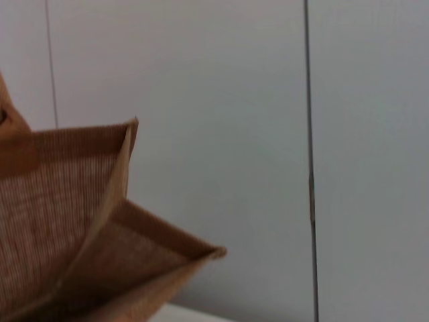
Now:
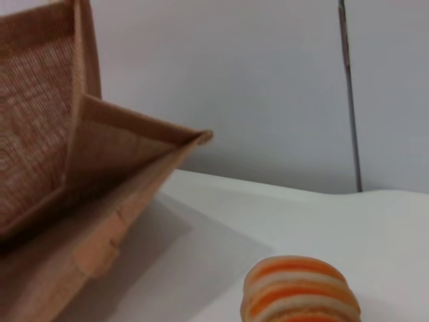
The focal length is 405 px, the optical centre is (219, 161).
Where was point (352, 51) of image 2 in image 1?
[318, 212]
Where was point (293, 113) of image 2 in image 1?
[264, 256]
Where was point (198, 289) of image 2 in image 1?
out of view
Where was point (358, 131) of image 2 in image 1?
[319, 279]
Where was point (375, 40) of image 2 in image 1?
[336, 206]
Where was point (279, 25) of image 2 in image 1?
[261, 182]
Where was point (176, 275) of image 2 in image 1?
out of view
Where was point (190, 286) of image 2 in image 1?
out of view
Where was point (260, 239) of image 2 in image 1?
out of view
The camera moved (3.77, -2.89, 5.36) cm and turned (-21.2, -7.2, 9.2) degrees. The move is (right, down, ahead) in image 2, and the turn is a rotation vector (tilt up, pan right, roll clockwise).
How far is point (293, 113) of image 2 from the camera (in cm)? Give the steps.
Match in image 1: (264, 256)
Lens distortion: small
Corrected for the turn = (264, 256) rotated by (21.2, 7.2, -9.2) degrees = (319, 92)
Shift in x = 319 − 293 = 26 px
Pixels from centre = 319 − 219 = 100 px
Depth = (focal length × move right − pixels from centre × move ahead) ÷ shift = (405 × 3.77 − 100 × 5.36) ÷ 26 = (1526.85 − 536) ÷ 26 = 990.85 ÷ 26 = 38.1 cm
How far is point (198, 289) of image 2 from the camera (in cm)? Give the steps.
Match in image 1: out of view, so can't triangulate
Estimated depth ≈ 28.2 cm
